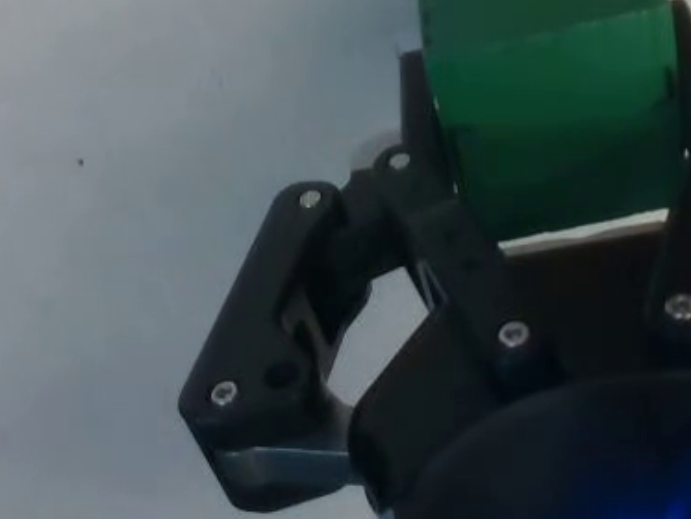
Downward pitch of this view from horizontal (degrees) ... 52°
